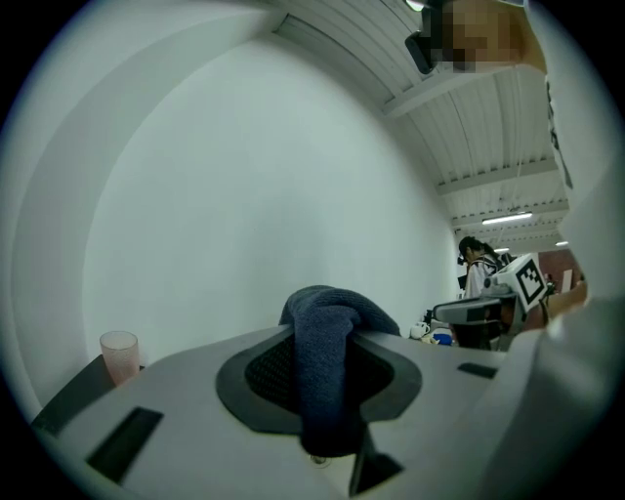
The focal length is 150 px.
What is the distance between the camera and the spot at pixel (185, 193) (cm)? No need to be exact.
Roughly 26 centimetres.

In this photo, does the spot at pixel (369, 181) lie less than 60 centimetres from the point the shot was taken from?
no

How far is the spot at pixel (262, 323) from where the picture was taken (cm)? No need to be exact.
35 centimetres or so.

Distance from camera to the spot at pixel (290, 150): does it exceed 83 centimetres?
no

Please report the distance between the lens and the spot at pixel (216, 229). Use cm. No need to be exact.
The depth is 31 centimetres.

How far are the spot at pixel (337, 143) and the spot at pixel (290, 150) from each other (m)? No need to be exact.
Just about 0.29 metres.

